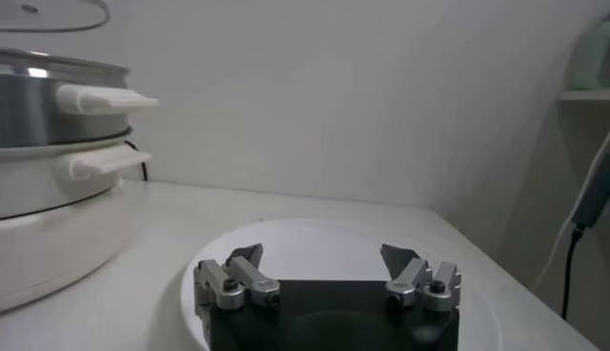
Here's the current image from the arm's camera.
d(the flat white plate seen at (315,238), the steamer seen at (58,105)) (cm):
32.2
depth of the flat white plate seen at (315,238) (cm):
44.3
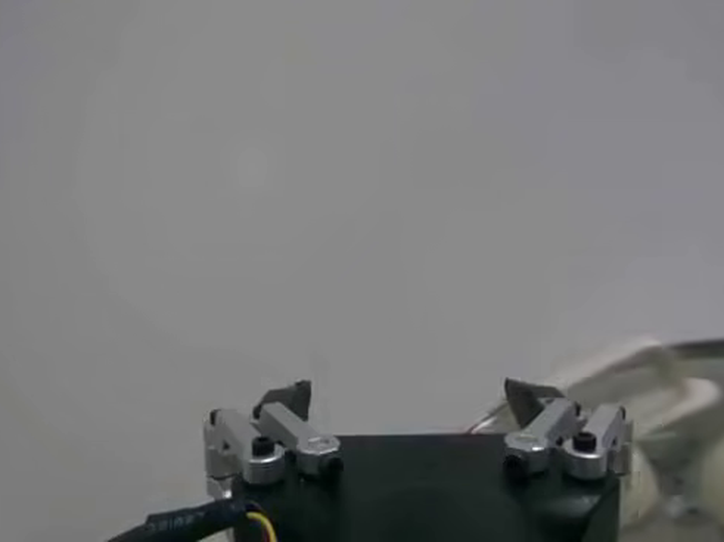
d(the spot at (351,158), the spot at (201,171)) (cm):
14.2
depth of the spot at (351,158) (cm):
46.1
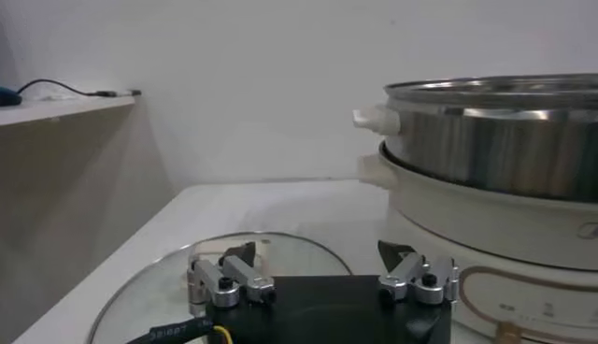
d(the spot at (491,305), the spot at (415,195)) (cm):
11.1
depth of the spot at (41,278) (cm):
82.4
